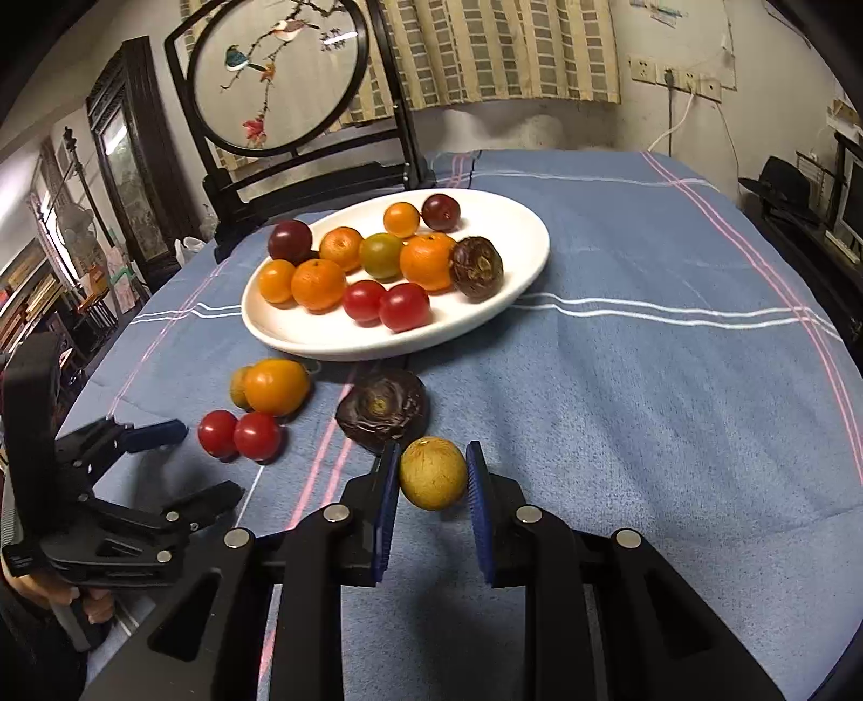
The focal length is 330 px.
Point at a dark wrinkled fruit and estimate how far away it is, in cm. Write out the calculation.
Location: (384, 407)
Endpoints: (347, 436), (424, 386)
Apparent size = √((424 − 347)² + (436 − 386)²) = 92 px
True size ≈ 4.5 cm
Distance = focal length × true size / apparent size = 330 × 4.5 / 92 = 16.1 cm
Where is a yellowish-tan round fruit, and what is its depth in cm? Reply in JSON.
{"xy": [432, 473], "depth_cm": 10.6}
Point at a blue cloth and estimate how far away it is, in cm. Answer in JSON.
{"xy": [654, 390], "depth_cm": 15.1}
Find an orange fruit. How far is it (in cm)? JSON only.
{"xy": [319, 281], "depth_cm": 22.9}
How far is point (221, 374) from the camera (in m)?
0.236
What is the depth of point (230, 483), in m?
0.152
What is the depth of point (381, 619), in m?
0.107
